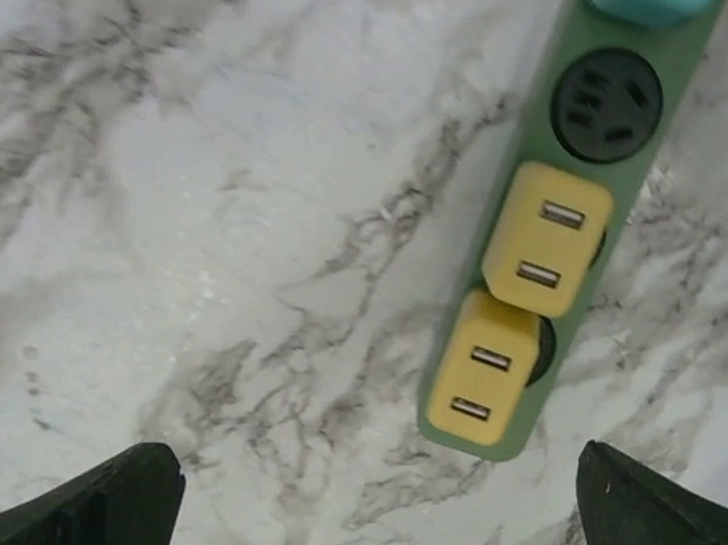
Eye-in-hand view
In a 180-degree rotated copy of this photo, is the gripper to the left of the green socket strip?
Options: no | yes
no

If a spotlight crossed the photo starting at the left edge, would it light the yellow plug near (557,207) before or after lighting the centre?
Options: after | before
after

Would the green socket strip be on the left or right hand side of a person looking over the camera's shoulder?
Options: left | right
right

